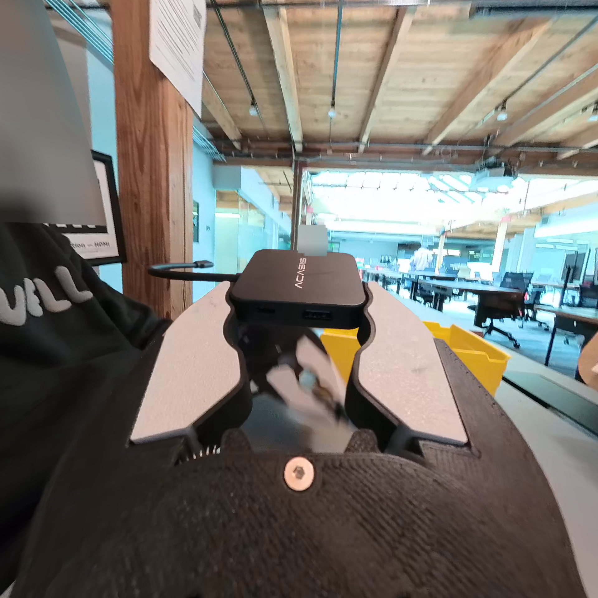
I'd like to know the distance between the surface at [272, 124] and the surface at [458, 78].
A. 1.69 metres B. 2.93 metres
B.
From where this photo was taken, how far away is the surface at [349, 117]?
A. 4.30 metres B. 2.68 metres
A.
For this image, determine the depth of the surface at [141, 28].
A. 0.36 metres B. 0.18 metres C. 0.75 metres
C.
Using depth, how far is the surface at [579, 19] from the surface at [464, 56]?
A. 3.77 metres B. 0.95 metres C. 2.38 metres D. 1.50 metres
B.
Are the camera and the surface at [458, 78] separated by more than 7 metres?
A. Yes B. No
B.
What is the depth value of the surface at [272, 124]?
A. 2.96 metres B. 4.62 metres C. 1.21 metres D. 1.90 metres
B.
